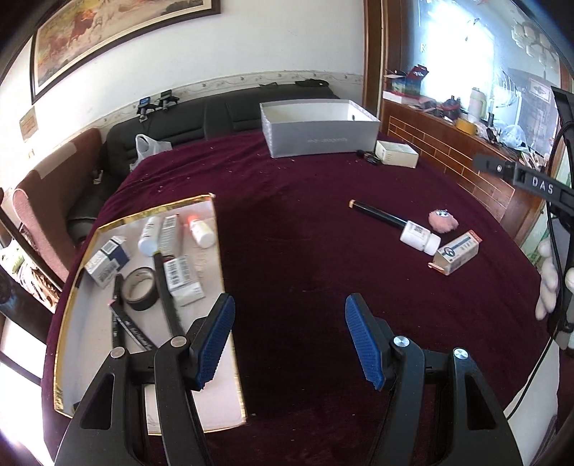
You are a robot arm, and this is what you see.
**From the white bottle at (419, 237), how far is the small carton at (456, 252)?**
2.7 in.

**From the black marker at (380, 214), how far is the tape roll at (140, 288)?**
14.5 in.

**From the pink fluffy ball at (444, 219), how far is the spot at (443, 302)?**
6.0 in.

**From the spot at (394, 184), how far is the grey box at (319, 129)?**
8.4 in.

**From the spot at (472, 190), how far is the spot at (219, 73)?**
69.7 in.

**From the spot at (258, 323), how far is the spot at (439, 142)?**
47.3 in.

